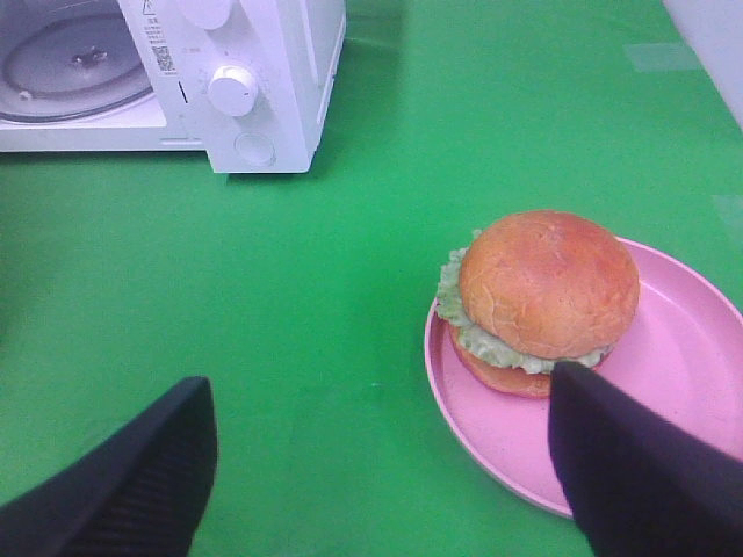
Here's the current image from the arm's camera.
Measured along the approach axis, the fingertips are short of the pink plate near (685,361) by 0.234 metres.
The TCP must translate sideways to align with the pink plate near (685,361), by 0.214 metres right.
